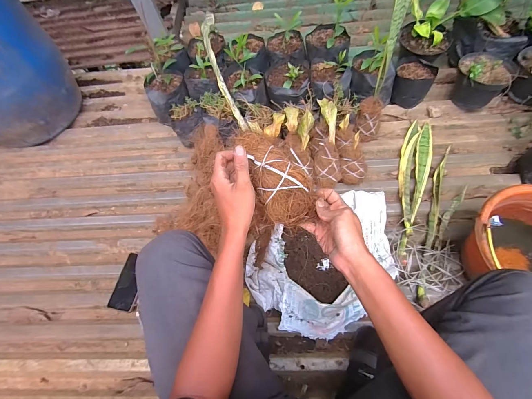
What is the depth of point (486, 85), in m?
0.88
